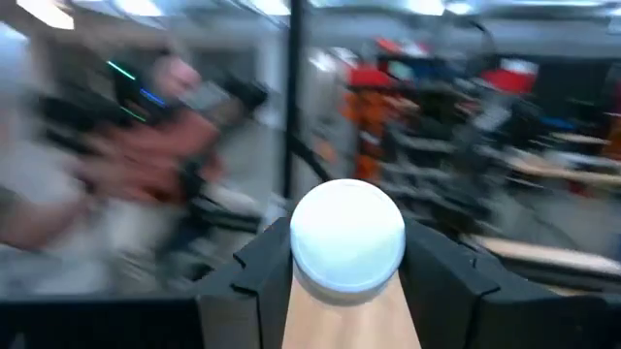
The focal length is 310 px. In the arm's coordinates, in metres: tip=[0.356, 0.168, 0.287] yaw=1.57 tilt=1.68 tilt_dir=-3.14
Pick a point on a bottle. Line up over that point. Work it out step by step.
Bottle: at (346, 238)
Spot straight below the gripper: below the picture
Offset right in the picture ≈ -0.001 m
Offset up in the picture ≈ -0.018 m (as if seen from straight overhead; perspective puts the point's pixel above the landing spot)
Picture right, in the arm's axes = (cos(yaw), sin(yaw)) = (cos(1.57), sin(1.57)) = (0.001, 1.000)
Picture up, in the arm's axes = (-sin(yaw), cos(yaw)) = (-1.000, 0.001)
Move = offset right × picture right + offset up × picture up = -0.001 × (0.001, 1.000) + (-0.018) × (-1.000, 0.001) = (0.018, -0.001) m
Target = tip + move = (0.356, 0.168) + (0.018, -0.001) = (0.374, 0.167) m
Length of the move = √(0.018² + (-0.001)²) = 0.018 m
Lined up already (within 0.02 m)? 0.018 < 0.02, so yes
